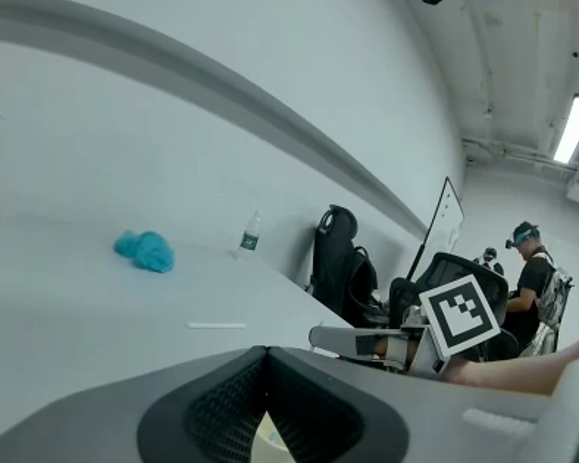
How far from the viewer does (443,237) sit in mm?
1901

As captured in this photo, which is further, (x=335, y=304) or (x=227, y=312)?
(x=335, y=304)

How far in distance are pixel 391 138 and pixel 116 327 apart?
1.92 m

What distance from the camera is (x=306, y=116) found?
106.4cm

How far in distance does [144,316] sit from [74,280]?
0.18m

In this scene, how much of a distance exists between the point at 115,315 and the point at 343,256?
105.3 cm

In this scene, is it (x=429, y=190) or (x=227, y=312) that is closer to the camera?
(x=227, y=312)

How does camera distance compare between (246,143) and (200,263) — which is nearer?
(200,263)

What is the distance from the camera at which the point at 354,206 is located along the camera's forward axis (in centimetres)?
178.4

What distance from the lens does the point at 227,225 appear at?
44.03 inches

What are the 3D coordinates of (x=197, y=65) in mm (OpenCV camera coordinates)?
(-365, -707, 768)

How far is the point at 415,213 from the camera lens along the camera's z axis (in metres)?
2.25

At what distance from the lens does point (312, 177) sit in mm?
1408

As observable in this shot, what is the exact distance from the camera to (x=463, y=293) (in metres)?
0.20

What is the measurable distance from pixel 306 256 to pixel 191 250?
3.066 ft

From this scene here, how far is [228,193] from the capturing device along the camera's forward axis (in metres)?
1.08

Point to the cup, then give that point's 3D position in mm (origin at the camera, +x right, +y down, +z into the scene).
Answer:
(268, 450), at (-13, 193, 145)

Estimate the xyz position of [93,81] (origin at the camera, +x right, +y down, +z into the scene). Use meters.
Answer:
(-0.722, -0.593, 0.567)
